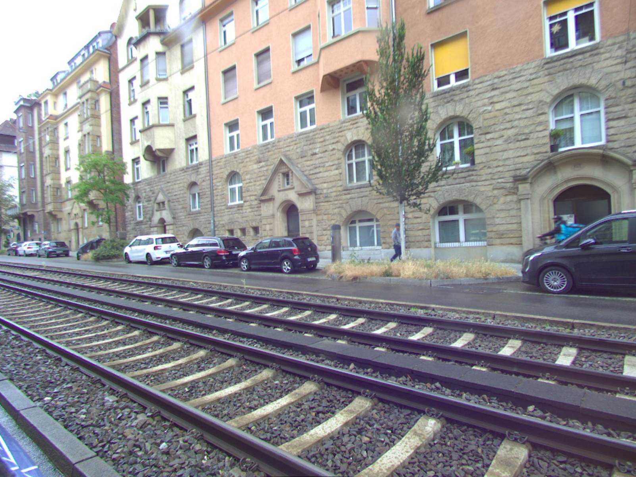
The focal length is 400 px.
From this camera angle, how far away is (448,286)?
1130cm

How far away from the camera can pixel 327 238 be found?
19926 mm

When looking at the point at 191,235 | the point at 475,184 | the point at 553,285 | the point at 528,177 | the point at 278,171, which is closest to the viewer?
the point at 553,285

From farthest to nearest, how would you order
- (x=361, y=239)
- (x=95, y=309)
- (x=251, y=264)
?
(x=361, y=239)
(x=251, y=264)
(x=95, y=309)

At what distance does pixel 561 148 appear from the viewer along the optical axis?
13.7 meters

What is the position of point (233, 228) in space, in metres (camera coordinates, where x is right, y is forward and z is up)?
(-5.27, 24.72, 0.61)

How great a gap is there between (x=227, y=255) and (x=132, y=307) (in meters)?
9.74

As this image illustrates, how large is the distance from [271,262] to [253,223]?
7.97 m

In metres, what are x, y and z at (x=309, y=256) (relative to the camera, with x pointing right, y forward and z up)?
(-0.35, 15.66, -0.67)

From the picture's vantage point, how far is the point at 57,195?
4469 centimetres

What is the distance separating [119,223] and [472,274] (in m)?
34.6

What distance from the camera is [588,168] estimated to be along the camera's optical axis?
510 inches

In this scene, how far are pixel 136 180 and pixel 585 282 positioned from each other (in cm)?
3328

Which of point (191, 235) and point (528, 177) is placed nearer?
point (528, 177)

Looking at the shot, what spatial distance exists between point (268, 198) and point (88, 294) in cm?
1249

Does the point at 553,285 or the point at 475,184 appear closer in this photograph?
the point at 553,285

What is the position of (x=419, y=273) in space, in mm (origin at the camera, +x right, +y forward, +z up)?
(2999, 11730, -1005)

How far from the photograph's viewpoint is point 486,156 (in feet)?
49.1

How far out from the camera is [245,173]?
78.4 feet

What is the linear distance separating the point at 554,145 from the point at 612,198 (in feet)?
7.99

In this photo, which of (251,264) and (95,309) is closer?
(95,309)

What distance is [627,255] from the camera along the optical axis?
8.59 m

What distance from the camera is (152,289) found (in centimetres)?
1231
